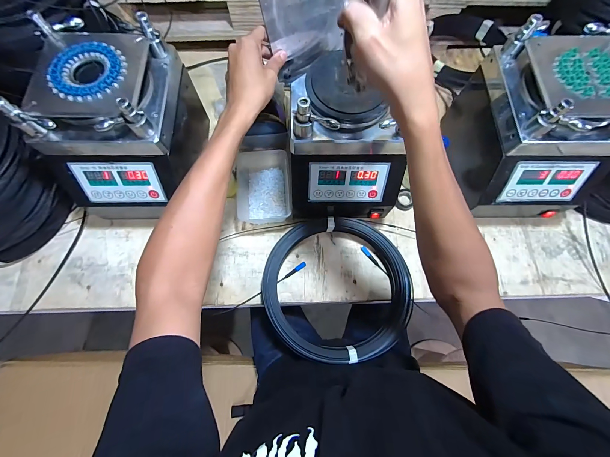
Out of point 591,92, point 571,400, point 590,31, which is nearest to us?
point 571,400

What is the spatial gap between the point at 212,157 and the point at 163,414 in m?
0.277

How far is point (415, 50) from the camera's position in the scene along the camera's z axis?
8.57 inches

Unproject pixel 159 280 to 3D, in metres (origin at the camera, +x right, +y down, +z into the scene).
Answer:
(-0.157, 0.056, 0.281)

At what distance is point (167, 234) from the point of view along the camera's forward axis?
0.977ft

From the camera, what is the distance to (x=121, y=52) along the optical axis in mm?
442

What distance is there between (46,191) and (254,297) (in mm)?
500

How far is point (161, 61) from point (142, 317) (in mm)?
461

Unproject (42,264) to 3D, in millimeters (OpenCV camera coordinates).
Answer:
(-610, 83, 608)

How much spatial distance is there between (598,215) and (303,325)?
77.7cm

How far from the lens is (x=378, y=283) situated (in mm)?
606

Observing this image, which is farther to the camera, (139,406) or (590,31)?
(590,31)

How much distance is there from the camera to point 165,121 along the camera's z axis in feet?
1.521

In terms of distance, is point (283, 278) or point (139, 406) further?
point (283, 278)

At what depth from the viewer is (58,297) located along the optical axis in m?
0.584

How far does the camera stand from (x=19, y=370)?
68.5cm

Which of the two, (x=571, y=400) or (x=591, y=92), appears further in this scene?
(x=591, y=92)

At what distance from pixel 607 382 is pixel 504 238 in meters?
0.519

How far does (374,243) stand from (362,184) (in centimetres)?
14.9

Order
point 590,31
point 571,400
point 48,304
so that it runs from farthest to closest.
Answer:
1. point 48,304
2. point 590,31
3. point 571,400

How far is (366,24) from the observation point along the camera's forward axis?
22.1 centimetres

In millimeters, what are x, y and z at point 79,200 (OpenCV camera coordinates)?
(-457, -58, 531)

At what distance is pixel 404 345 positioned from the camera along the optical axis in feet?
2.108
